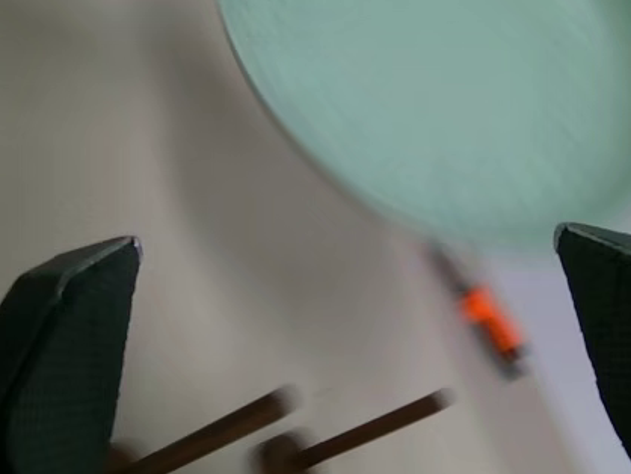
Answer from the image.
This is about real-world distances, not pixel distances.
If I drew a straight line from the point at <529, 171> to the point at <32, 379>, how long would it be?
It comes to 213 millimeters.
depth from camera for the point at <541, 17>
Estimated at 276 millimeters.
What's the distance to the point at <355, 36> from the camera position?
Its depth is about 236 millimeters.
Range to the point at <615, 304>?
Roughly 87 millimeters.
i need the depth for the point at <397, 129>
About 225 millimeters.
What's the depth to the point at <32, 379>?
I'd estimate 62 millimeters.
